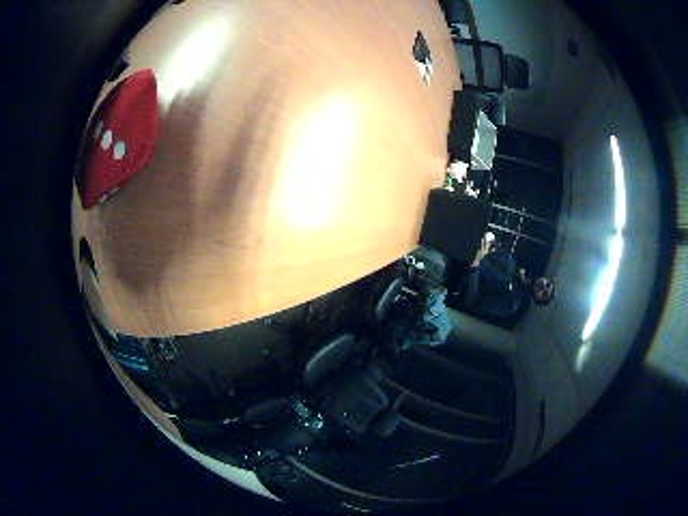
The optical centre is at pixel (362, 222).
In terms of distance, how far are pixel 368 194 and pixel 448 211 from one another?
49.5cm

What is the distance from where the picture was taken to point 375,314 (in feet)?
4.714

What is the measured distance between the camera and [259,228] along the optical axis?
167mm

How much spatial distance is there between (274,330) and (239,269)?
57.06 inches

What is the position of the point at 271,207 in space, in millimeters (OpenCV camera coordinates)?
(-108, -13, 174)

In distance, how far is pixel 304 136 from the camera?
180mm

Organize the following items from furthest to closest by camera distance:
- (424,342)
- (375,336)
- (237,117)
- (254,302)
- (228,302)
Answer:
(375,336) > (424,342) > (254,302) > (228,302) > (237,117)

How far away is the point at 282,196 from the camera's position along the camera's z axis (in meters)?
0.182

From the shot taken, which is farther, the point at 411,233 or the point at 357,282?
the point at 357,282

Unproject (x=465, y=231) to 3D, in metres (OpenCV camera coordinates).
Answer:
(0.444, 0.056, 0.619)

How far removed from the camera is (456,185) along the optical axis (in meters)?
0.951

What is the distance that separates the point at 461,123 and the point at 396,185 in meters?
0.699

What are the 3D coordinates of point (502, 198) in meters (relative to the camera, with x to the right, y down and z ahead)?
(4.122, -0.576, 3.757)

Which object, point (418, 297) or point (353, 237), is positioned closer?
point (353, 237)

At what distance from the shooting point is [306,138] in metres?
0.183

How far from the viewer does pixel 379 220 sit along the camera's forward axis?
1.301ft

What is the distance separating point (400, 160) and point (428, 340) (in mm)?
1846

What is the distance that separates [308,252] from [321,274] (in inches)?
2.40

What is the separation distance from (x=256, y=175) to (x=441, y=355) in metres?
3.590

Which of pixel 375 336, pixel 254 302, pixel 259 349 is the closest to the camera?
pixel 254 302

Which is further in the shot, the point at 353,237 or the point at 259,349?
the point at 259,349

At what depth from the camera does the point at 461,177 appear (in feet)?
2.973

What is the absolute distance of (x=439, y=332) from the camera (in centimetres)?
139.2
